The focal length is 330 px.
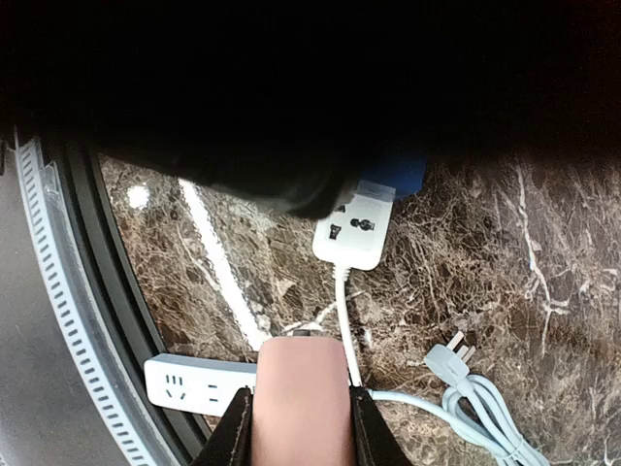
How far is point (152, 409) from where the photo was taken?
275mm

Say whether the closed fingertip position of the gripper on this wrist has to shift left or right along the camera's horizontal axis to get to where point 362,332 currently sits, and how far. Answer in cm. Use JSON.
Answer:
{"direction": "right", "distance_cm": 4.9}

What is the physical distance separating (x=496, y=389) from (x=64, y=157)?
0.480 meters

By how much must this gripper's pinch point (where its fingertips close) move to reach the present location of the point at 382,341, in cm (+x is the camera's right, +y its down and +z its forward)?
(6.6, 3.5, 16.1)

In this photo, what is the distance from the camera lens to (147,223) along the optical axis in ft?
0.919

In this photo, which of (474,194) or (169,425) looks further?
(169,425)

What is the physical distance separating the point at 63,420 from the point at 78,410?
4.1 cm

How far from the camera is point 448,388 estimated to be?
234 millimetres

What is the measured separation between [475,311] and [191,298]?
0.793ft

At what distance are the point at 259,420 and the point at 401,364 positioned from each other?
0.209 m

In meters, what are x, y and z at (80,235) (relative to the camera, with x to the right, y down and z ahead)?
(-0.227, 0.002, 0.289)

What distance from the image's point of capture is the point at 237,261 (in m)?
0.269

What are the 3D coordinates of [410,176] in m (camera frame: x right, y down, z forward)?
(0.058, -0.030, 0.168)

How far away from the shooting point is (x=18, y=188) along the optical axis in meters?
0.301

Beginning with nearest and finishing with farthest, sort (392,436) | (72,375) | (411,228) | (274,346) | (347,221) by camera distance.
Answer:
(392,436) < (274,346) < (347,221) < (411,228) < (72,375)

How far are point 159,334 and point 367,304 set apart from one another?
0.612 feet

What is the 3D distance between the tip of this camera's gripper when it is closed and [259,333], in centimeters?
17.9

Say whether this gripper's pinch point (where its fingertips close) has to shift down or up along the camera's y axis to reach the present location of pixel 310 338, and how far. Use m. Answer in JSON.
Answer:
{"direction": "up", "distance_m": 0.022}

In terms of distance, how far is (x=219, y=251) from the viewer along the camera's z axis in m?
0.271

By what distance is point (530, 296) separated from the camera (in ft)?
0.787

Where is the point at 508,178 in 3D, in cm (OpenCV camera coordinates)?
(17.8, -4.8, 24.5)

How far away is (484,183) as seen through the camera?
0.247 m

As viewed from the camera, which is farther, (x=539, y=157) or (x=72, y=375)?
(x=72, y=375)

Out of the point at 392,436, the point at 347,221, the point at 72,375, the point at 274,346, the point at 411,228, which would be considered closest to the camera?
the point at 392,436

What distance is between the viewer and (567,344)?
0.764ft

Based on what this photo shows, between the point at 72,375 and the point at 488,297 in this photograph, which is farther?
the point at 72,375

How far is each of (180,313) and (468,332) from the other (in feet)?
0.811
